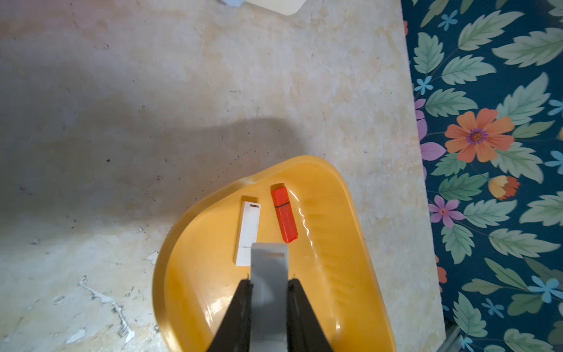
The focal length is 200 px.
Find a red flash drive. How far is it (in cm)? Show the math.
Pixel: (286, 220)
Opposite edges: (278, 189), (291, 241)
Apparent span = √((291 − 278)² + (241 − 189)²) = 54 px
True span ≈ 5.6 cm
Depth = focal length × true span ÷ apparent span = 200 × 5.6 ÷ 54 = 20.7 cm
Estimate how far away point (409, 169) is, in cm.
36.7
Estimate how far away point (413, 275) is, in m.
0.349
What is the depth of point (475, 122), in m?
0.353
